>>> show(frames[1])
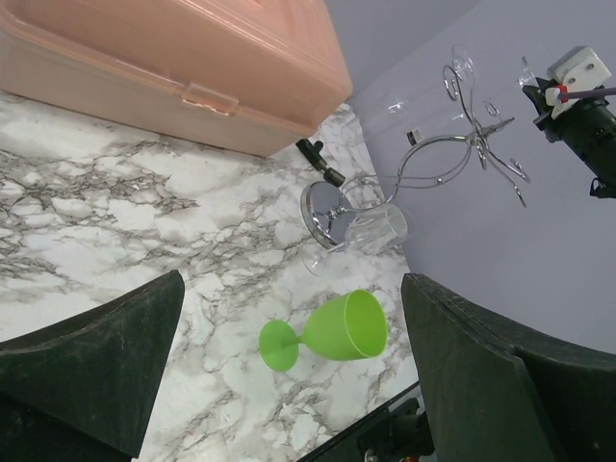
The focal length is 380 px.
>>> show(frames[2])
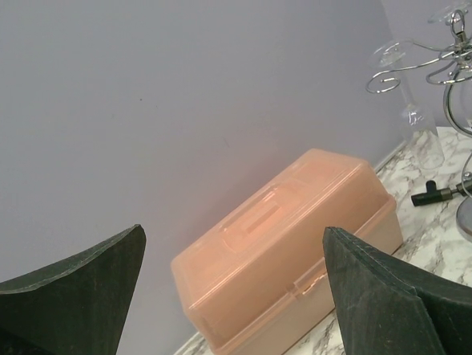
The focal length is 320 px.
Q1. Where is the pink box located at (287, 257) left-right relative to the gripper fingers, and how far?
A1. Maybe 70 millimetres right.

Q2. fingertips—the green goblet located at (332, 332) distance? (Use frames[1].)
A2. Looks like 312 millimetres.

